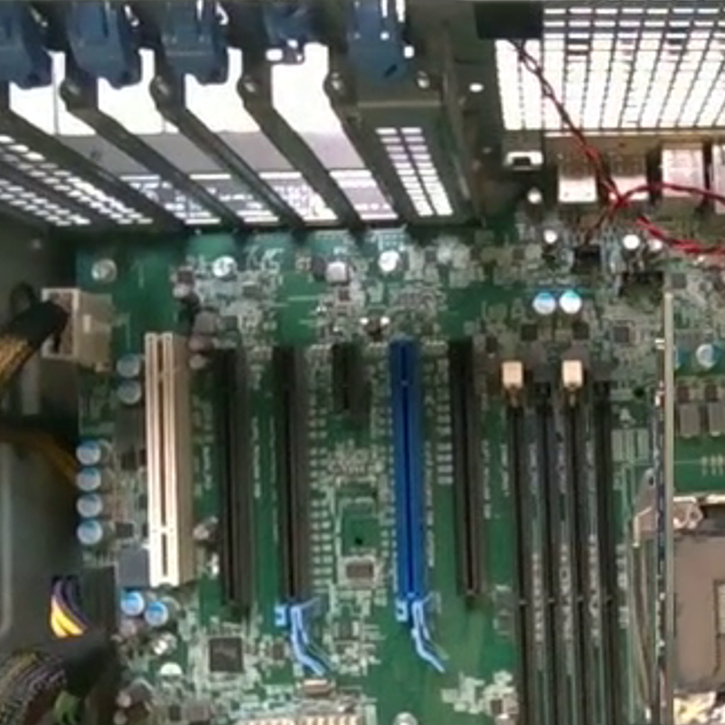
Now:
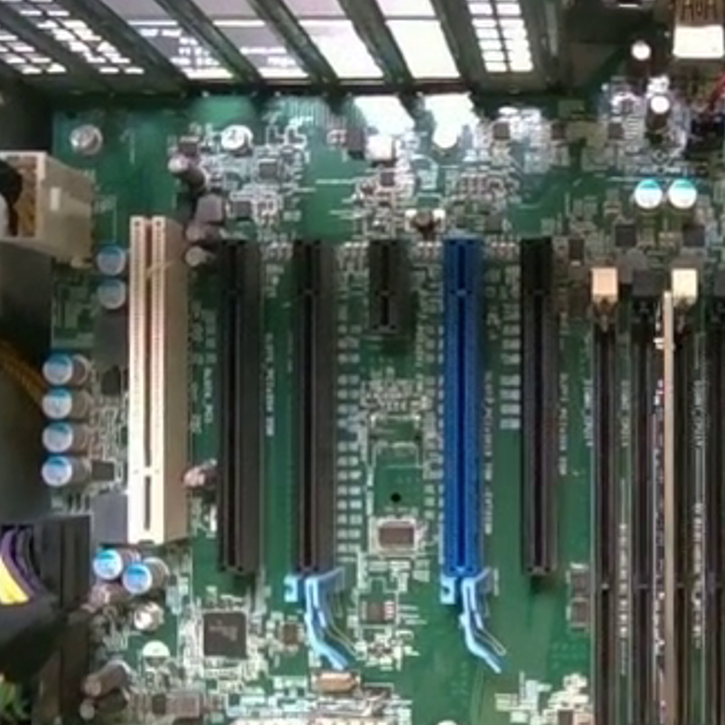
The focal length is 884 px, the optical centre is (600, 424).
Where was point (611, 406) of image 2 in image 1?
[523, 464]
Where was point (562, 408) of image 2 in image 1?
[485, 467]
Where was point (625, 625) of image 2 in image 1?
[539, 631]
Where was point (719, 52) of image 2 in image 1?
[592, 197]
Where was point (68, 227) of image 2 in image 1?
[95, 342]
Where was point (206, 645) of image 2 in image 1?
[212, 664]
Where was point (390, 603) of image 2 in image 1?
[356, 623]
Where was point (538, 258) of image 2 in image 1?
[462, 354]
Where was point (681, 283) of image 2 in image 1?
[570, 371]
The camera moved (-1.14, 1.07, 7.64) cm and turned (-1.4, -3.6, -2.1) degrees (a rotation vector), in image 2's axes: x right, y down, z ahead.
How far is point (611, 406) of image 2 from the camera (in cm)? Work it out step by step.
In image 1: (523, 464)
Lens distortion: small
With the camera's turn undone = (523, 464) rotated by (1.4, 3.6, 2.1) degrees = (578, 440)
Shift in y = 440 − 406 = 34 px
Pixels from centre = 440 − 424 = 16 px
Depth = (focal length × move down − pixels from centre × move ahead) / shift = (884 × 1.07 − 16 × 7.64) / 34 = (945.88 − 122.24) / 34 = 823.64 / 34 = 24.2 cm
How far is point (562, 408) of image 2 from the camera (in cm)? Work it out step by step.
In image 1: (485, 467)
Lens distortion: small
With the camera's turn undone = (485, 467) rotated by (1.4, 3.6, 2.1) degrees = (540, 442)
Shift in y = 442 − 408 = 34 px
Pixels from centre = 442 − 424 = 18 px
Depth = (focal length × move down − pixels from centre × move ahead) / shift = (884 × 1.07 − 18 × 7.64) / 34 = (945.88 − 137.52) / 34 = 808.36 / 34 = 23.8 cm
